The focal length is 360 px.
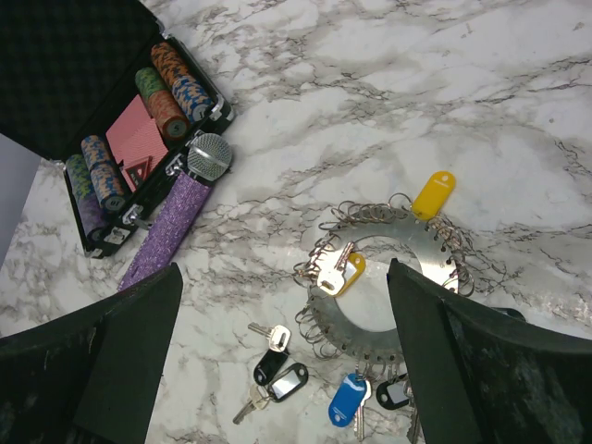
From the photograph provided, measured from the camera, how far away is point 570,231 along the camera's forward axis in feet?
0.868

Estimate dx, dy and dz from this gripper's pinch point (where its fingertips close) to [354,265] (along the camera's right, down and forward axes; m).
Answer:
(0.059, 0.019, 0.194)

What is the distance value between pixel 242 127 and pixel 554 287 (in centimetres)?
37.1

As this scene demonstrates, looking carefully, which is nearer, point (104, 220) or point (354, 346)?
point (354, 346)

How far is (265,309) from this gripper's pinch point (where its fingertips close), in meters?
0.246

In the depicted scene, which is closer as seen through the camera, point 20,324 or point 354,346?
point 354,346

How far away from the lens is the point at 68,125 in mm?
598

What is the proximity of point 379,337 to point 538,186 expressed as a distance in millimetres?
177

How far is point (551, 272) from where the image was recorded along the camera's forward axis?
264 mm

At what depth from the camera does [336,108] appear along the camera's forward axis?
0.399 meters

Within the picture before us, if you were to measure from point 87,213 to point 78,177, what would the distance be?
0.264 ft

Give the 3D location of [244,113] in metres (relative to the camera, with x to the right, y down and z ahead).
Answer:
(-0.070, -0.144, 0.471)

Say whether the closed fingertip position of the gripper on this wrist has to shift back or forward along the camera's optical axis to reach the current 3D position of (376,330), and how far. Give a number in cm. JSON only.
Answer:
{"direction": "forward", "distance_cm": 16.9}

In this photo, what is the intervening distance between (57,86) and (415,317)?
25.77 inches

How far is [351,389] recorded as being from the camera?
0.313 metres

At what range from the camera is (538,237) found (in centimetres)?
27.4

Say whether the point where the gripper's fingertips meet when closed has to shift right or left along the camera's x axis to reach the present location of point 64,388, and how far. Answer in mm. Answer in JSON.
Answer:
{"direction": "left", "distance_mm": 43}

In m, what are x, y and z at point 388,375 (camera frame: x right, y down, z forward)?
(0.076, 0.126, 0.303)

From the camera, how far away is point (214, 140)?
1.413 feet

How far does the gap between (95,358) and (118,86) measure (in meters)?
0.606

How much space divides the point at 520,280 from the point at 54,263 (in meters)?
0.693

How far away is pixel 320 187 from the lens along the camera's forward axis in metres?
0.385

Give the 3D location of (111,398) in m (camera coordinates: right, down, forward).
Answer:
(-0.048, 0.045, 0.093)

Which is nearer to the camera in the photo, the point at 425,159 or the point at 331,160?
the point at 425,159

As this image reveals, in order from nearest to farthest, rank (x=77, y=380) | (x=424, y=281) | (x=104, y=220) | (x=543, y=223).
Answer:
1. (x=77, y=380)
2. (x=424, y=281)
3. (x=543, y=223)
4. (x=104, y=220)

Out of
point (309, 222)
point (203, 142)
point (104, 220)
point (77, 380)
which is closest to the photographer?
point (77, 380)

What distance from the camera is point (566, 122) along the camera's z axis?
0.929 feet
